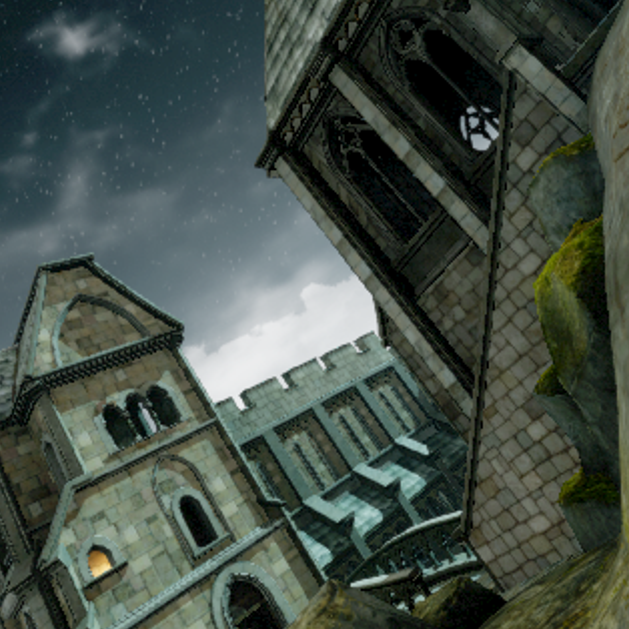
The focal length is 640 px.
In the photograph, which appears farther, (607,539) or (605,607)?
(607,539)

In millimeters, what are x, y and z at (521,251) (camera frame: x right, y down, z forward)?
(3820, -1239, 11758)

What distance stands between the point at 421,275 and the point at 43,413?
1485 cm

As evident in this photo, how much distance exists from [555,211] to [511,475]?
6.07m

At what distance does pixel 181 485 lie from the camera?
2459 centimetres

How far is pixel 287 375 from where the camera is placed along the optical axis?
108ft

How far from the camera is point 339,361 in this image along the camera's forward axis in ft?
114

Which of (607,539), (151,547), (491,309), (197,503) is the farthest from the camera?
(197,503)

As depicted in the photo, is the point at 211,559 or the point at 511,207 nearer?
the point at 511,207

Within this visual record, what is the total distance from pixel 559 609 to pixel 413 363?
10.5m

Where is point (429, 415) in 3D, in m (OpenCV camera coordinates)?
(6.16, 5.04, 35.56)

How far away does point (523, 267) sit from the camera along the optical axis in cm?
1183

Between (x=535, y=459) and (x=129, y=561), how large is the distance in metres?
14.8

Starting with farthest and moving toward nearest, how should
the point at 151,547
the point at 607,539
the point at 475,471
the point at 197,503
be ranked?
the point at 197,503
the point at 151,547
the point at 475,471
the point at 607,539

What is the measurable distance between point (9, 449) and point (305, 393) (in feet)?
43.9

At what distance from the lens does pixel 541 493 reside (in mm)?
13047

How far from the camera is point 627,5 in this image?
8.03 meters

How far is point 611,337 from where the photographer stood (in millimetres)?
6241

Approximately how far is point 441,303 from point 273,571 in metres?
12.9

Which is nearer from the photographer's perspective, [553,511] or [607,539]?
[607,539]

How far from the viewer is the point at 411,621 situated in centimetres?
915

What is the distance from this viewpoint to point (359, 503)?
29878 mm

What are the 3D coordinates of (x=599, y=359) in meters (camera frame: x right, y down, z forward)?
(2.97, 0.41, 6.84)
